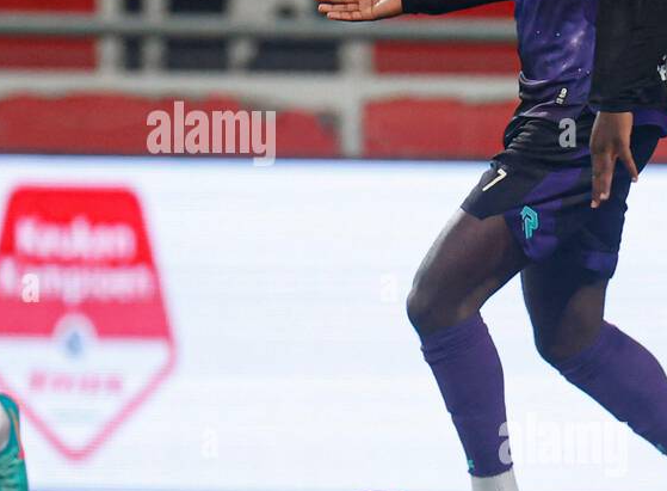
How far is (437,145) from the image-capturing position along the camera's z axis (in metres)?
13.3

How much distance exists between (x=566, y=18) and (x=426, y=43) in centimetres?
545

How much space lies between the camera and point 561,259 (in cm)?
936

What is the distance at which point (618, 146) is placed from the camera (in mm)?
8860

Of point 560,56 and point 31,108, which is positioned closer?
point 560,56

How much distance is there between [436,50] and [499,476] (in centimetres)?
831

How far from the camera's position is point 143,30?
46.5 ft

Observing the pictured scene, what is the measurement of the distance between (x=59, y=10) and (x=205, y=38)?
38.2 feet

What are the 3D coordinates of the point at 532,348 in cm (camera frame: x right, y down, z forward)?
(57, 29, 1304)

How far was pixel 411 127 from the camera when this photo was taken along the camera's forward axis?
13.5 metres

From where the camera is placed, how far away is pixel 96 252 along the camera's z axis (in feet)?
42.8

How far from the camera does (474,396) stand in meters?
9.43

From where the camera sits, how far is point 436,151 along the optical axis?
43.5 ft

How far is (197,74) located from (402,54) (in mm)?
1385

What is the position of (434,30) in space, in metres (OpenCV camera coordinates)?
(0.32, -0.67, 14.32)

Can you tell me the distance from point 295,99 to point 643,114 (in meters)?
5.74

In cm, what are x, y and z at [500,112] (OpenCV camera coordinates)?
(51, -40, 1382)

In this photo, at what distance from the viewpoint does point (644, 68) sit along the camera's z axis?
28.9 feet

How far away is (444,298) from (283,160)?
383cm

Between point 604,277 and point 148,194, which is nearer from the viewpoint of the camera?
point 604,277
